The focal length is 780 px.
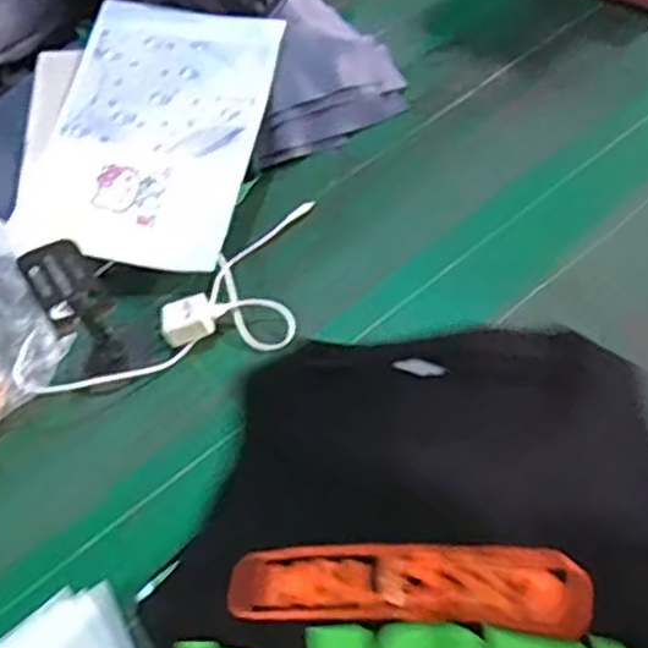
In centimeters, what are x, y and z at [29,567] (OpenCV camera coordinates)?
(-24.3, 20.5, 68.5)

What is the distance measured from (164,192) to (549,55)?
51.2cm

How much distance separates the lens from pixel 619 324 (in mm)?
757

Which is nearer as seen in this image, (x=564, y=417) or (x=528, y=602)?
(x=528, y=602)

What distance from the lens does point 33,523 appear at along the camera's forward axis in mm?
707

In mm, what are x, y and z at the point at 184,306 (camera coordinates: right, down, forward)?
(-135, -17, 793)

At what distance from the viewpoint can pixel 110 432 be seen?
743 millimetres

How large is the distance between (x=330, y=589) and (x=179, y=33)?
798 millimetres

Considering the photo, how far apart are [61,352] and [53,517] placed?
18.1 cm

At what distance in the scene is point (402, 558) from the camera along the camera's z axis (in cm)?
31.6

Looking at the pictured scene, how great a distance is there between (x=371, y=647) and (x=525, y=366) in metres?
0.147

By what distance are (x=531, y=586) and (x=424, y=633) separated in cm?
4.8

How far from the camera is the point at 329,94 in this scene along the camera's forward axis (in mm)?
936

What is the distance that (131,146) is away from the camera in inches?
35.56

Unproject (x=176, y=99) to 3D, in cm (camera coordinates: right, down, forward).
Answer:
(-16.5, -25.8, 92.8)

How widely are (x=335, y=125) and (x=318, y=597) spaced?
0.714 metres

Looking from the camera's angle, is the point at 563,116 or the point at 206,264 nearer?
the point at 206,264

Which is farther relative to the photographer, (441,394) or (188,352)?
(188,352)

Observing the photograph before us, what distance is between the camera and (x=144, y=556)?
2.175 ft

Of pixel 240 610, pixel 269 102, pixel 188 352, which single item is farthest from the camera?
pixel 269 102

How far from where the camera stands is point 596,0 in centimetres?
101.4

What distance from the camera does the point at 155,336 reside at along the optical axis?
802mm

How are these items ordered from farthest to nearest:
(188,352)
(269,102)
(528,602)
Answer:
(269,102) → (188,352) → (528,602)
